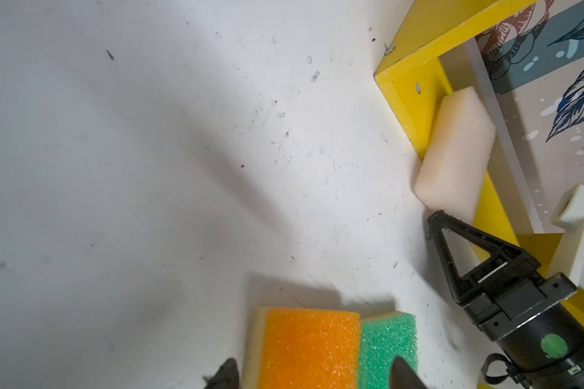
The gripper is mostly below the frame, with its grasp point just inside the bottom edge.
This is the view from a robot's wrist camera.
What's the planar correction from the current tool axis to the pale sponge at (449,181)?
Right by 134mm and up by 7mm.

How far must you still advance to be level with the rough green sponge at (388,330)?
73mm.

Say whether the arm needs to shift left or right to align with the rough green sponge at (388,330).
Right.

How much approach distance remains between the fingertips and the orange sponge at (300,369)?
30mm.

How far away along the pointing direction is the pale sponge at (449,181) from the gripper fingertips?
175mm.

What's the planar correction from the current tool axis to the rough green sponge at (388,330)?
Right by 56mm and down by 64mm.

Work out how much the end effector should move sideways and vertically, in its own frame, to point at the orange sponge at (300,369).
Left by 6mm and down by 42mm.

